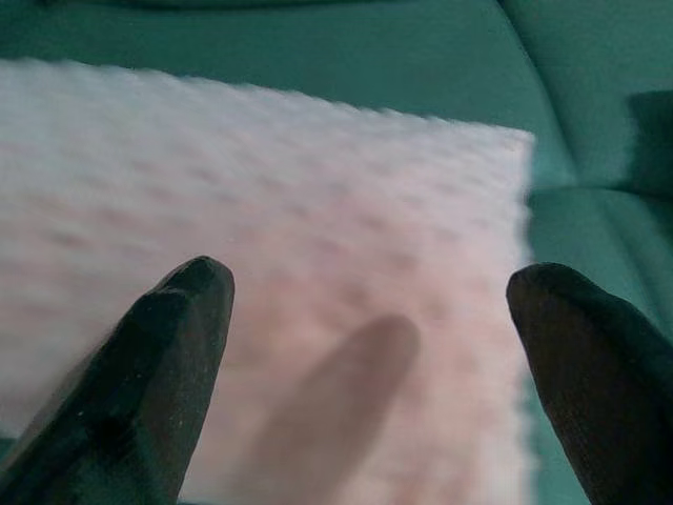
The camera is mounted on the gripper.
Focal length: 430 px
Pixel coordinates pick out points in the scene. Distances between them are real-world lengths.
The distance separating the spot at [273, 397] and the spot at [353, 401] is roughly 2.1 cm.
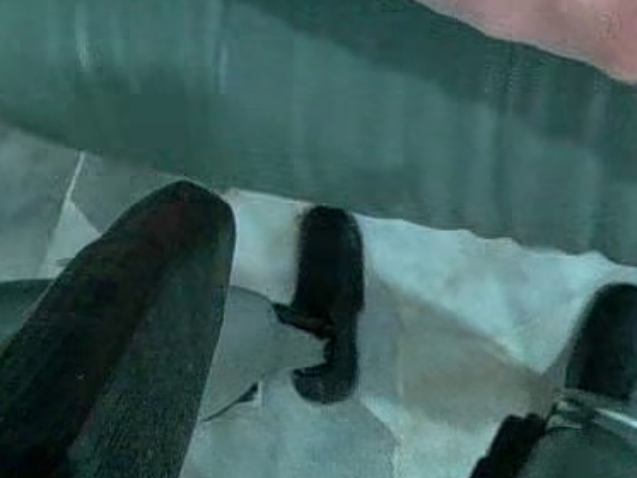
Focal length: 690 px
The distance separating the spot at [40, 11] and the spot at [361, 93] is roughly 11.3 cm.
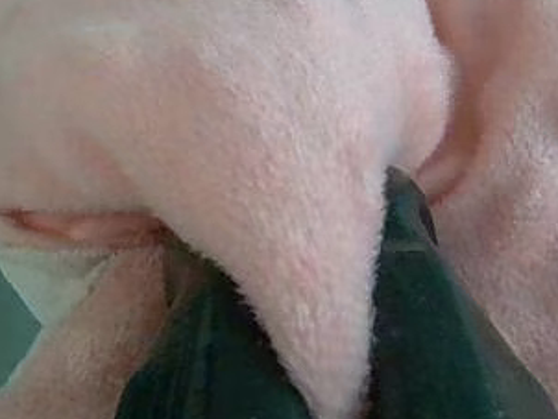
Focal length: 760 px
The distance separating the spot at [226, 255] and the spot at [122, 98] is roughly 2.2 cm.
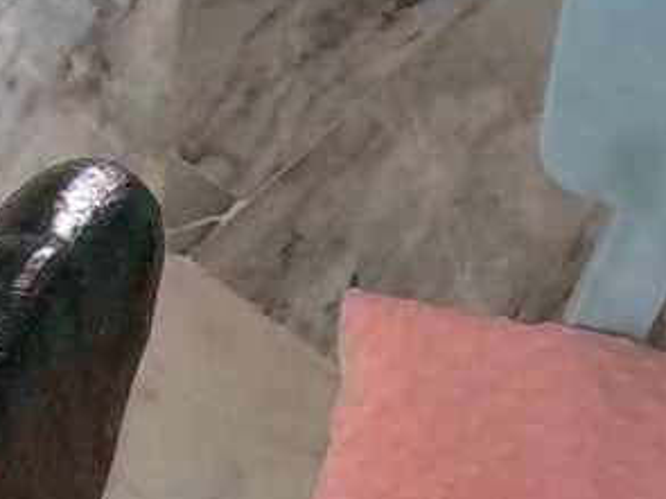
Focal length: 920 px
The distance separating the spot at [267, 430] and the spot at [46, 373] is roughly 80.2 cm.
